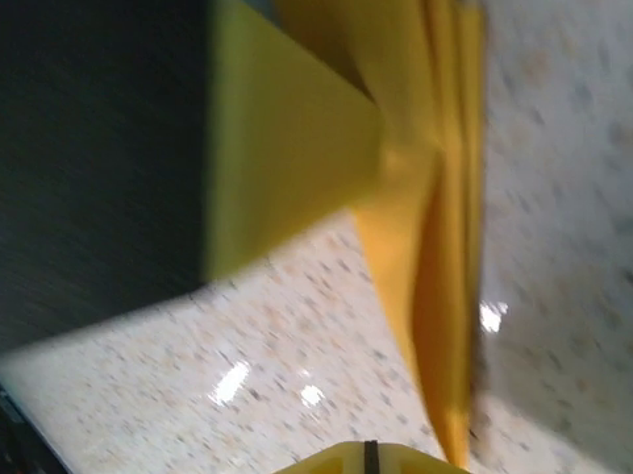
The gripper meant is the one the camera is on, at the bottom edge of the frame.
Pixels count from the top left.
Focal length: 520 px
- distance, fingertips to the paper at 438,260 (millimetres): 41
